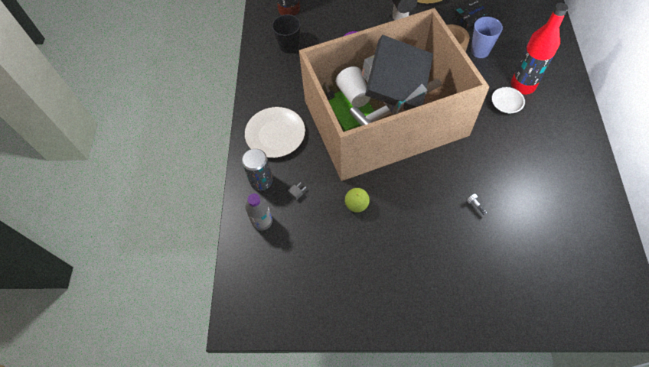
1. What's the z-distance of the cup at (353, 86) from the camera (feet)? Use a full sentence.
The estimated depth of the cup at (353, 86) from the camera is 4.4 ft.
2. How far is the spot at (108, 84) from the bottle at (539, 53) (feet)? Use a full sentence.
The straight-line distance between the spot at (108, 84) and the bottle at (539, 53) is 6.7 ft.
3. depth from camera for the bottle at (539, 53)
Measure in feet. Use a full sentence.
The range from the camera to the bottle at (539, 53) is 4.3 ft.
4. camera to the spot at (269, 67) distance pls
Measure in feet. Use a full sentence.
Judging by eye, the spot at (269, 67) is 5.1 ft from the camera.
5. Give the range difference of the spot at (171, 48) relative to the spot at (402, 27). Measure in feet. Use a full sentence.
The front-to-back separation from the spot at (402, 27) back to the spot at (171, 48) is 4.0 ft.
